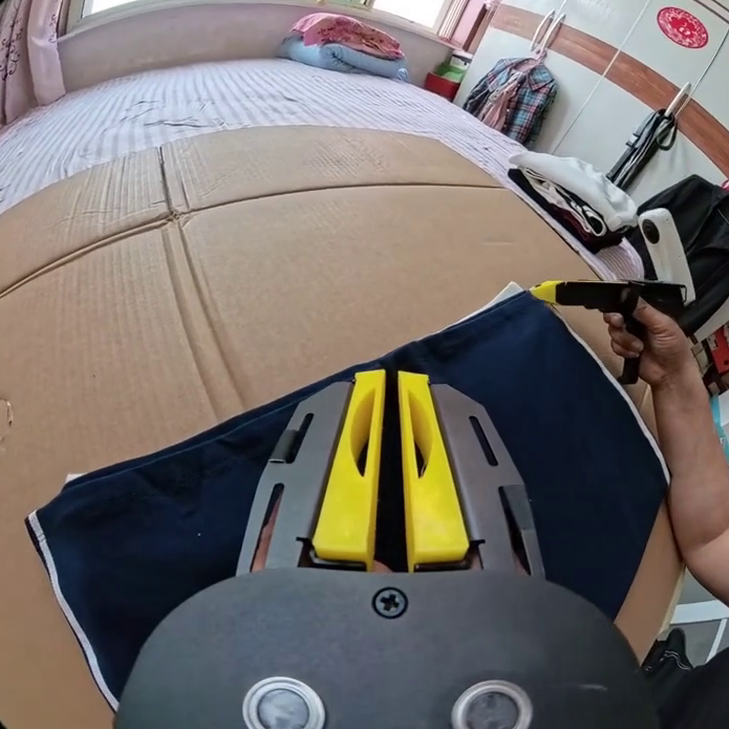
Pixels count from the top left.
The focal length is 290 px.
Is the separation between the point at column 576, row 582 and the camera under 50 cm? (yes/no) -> Yes
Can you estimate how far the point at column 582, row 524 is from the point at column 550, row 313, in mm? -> 326 mm or so.
